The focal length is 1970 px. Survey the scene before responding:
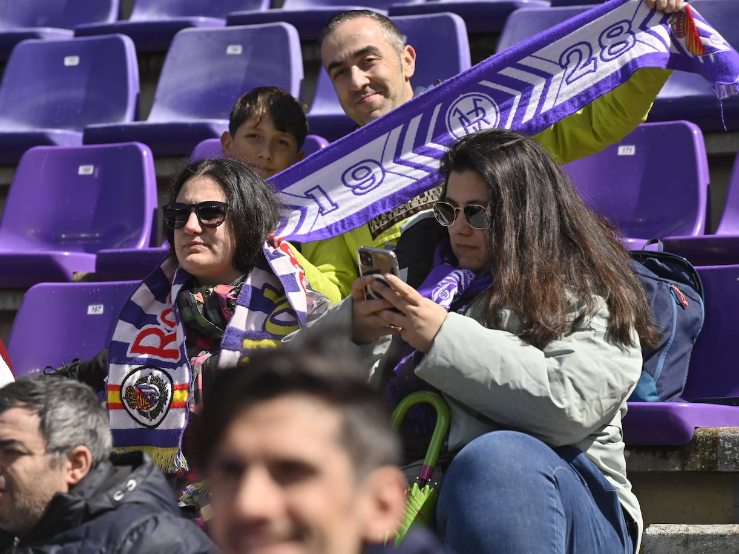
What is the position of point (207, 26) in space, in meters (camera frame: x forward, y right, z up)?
(10.00, -0.82, 1.27)

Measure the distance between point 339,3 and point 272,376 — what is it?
27.8ft

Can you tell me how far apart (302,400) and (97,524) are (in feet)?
5.09

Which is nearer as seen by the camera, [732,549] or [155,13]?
[732,549]

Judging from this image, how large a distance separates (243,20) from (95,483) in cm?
692

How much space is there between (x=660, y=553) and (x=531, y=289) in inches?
35.2

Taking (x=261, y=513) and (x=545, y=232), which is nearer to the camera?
(x=261, y=513)

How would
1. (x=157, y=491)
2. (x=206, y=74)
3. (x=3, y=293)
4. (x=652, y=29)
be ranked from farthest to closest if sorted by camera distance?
1. (x=206, y=74)
2. (x=3, y=293)
3. (x=652, y=29)
4. (x=157, y=491)

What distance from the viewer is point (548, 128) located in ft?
17.2

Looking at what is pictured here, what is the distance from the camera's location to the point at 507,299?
3.74 metres

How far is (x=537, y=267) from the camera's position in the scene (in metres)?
3.78

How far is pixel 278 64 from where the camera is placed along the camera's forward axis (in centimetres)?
872

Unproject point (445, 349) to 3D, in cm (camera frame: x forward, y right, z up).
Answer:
(346, 13, -13)

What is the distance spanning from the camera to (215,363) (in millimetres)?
4401

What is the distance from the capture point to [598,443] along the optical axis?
368 centimetres

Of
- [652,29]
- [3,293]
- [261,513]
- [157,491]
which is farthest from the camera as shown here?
[3,293]

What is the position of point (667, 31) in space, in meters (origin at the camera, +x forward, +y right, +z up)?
(4.99, 0.75, 0.62)

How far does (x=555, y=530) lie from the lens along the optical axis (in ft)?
10.4

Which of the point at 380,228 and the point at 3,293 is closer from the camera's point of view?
the point at 380,228

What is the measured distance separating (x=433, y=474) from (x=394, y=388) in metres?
0.36

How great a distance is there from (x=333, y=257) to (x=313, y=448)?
3.70 meters

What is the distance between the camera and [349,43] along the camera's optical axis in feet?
18.6

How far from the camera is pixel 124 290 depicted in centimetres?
600
